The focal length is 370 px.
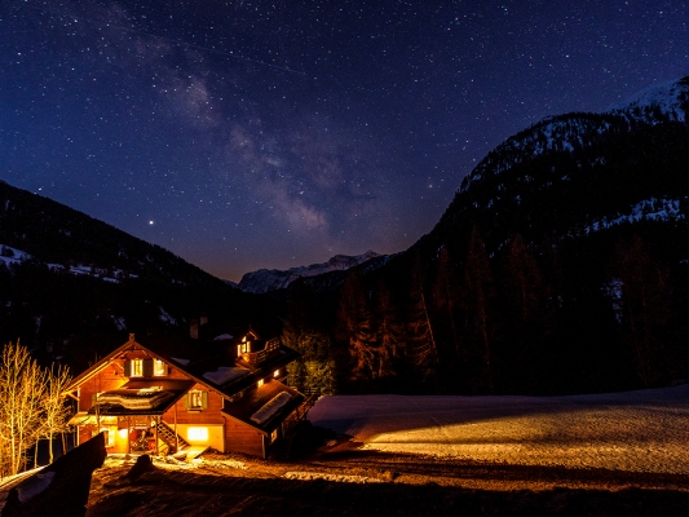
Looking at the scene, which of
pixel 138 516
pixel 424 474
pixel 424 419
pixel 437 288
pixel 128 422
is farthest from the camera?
pixel 437 288

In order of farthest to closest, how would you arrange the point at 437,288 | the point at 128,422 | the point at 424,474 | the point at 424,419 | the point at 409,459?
1. the point at 437,288
2. the point at 424,419
3. the point at 128,422
4. the point at 409,459
5. the point at 424,474

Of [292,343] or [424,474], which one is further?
[292,343]

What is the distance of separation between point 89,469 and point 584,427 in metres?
24.0

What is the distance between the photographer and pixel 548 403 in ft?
89.4

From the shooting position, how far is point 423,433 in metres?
24.3

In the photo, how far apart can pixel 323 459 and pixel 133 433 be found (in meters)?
13.4

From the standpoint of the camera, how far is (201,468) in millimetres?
18772

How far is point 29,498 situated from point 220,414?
2012 cm

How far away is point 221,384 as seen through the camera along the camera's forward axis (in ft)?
81.5

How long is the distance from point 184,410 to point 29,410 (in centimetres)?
1094

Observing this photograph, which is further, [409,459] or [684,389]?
[684,389]

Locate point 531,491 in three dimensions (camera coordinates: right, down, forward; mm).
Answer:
(4730, 5910, 9024)

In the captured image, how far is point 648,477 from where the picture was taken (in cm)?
1377

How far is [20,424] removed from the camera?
987 inches

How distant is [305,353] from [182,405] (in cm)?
2014

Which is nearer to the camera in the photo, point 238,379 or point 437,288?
point 238,379

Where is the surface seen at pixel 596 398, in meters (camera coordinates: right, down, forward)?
(19.64, 11.03, 27.69)

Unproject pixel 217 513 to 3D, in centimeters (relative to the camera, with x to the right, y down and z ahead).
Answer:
(-318, 649, 942)

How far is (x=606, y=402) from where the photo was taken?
1006 inches

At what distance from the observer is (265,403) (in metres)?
27.6

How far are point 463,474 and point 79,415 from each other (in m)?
24.5

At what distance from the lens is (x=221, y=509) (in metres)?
9.67
